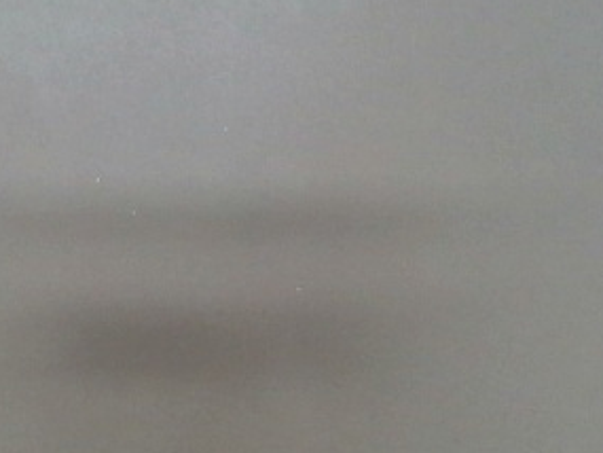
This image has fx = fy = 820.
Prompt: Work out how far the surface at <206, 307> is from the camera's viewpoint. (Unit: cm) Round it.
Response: Approx. 56 centimetres

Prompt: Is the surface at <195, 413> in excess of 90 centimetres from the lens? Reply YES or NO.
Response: NO

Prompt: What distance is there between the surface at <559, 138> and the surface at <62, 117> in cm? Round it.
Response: Approx. 33 centimetres

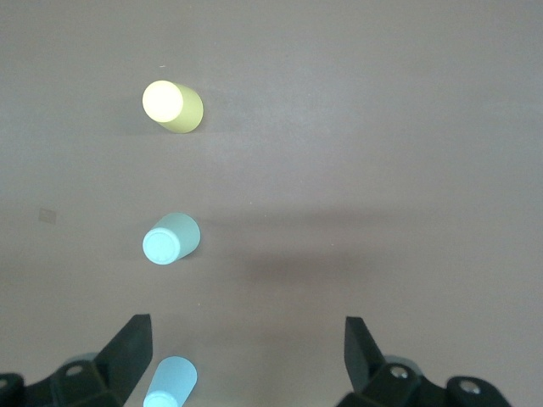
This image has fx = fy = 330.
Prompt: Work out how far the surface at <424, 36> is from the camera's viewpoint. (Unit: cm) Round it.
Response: Approx. 51 centimetres

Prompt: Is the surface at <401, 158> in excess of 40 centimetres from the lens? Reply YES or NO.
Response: YES

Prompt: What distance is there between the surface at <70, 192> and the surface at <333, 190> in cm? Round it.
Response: Approx. 45 centimetres

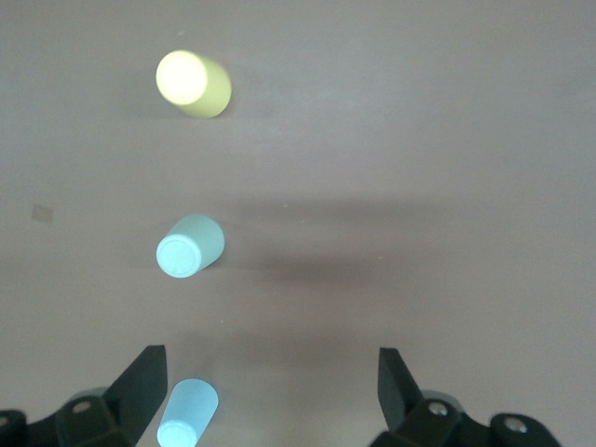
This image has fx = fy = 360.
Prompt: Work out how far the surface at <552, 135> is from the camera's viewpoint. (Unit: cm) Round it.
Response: Approx. 48 centimetres

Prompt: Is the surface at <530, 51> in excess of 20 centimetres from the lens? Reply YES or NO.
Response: YES

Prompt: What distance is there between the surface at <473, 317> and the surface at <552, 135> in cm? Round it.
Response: Approx. 27 centimetres

